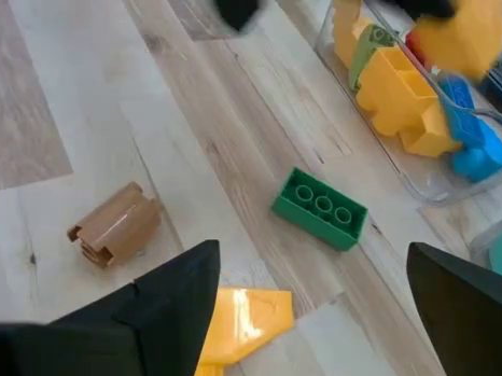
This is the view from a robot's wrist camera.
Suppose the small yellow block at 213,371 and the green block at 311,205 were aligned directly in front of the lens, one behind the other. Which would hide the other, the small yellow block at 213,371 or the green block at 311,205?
the small yellow block
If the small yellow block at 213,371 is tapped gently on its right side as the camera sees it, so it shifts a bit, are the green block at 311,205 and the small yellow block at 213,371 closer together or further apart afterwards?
further apart
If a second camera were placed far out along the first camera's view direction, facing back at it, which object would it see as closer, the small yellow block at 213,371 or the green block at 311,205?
the green block
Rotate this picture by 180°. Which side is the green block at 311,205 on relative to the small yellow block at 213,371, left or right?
left
